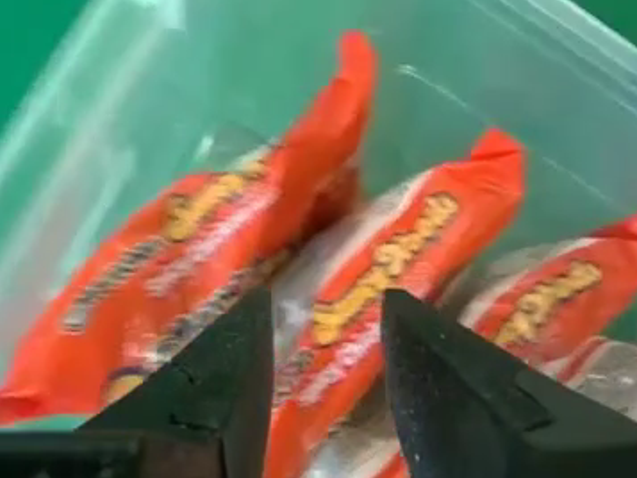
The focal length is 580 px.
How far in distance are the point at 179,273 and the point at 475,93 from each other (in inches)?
8.22

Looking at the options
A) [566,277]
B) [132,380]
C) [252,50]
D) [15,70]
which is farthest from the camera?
[252,50]

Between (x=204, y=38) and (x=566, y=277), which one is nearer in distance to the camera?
(x=566, y=277)

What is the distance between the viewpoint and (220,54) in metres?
0.26

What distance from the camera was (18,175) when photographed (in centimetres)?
23.5

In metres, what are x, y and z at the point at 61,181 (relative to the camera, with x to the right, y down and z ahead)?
(-0.111, -0.025, 0.241)

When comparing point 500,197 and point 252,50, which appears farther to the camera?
point 252,50

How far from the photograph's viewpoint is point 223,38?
264 millimetres

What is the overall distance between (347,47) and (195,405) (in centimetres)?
12.9

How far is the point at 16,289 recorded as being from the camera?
0.23 metres

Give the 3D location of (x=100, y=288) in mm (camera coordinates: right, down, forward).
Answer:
(-56, 13, 146)

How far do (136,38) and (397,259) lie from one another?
168 mm

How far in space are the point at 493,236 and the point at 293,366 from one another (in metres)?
0.07

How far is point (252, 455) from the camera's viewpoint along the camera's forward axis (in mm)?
80

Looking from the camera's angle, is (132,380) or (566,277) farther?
(566,277)

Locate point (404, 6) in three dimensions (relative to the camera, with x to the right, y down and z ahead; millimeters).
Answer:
(43, -118, 292)

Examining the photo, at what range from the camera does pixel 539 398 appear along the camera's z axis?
67 millimetres

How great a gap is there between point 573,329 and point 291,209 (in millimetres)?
93

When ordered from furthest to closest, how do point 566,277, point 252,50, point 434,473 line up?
1. point 252,50
2. point 566,277
3. point 434,473

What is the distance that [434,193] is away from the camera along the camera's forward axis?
6.58 inches

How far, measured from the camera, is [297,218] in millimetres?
167

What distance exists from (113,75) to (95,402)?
15.9 centimetres

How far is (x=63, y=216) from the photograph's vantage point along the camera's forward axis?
0.24 meters
